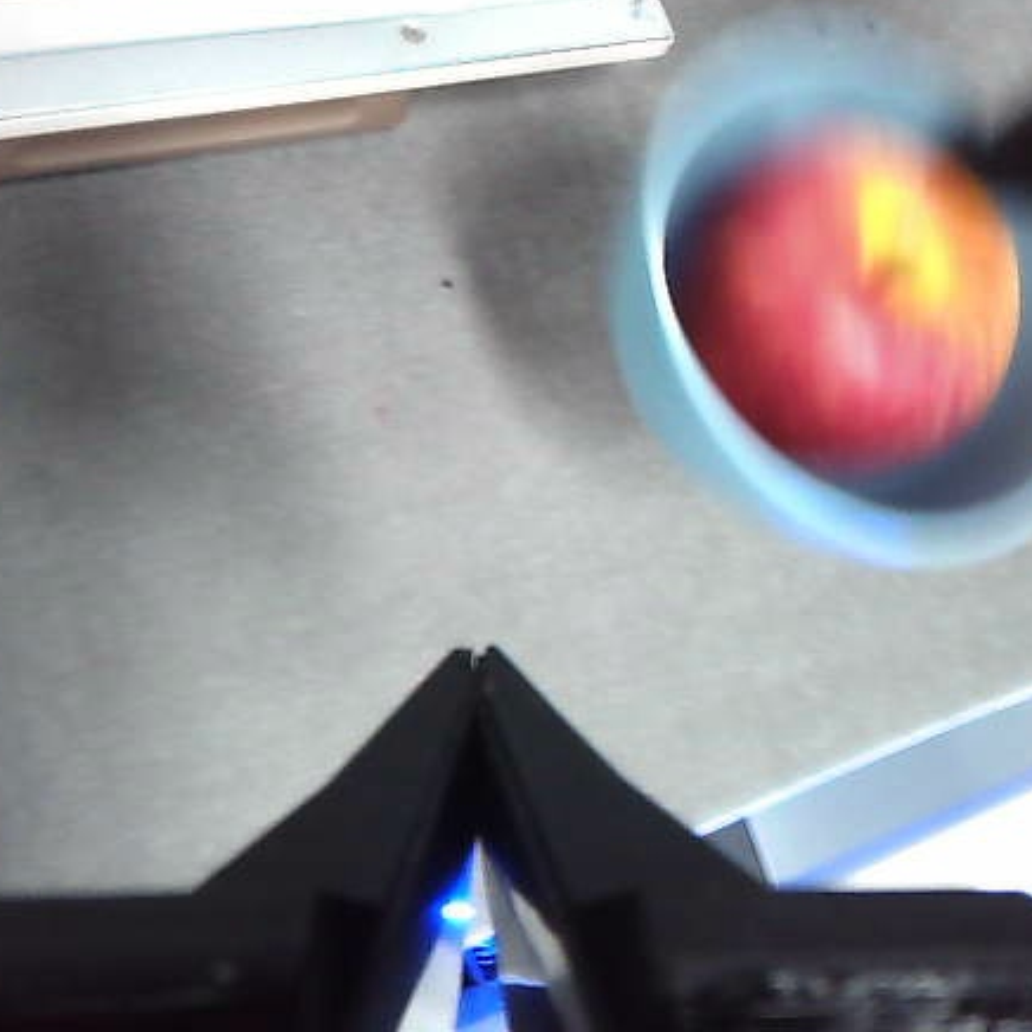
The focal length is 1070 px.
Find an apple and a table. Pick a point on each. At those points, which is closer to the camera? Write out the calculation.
Apple: pixel (850, 301), depth ≈ 27.0 cm
Table: pixel (173, 510), depth ≈ 30.1 cm
Depths: 27.0 < 30.1
Answer: apple
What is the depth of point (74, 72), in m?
0.289
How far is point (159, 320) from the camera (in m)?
0.314
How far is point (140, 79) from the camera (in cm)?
29.4
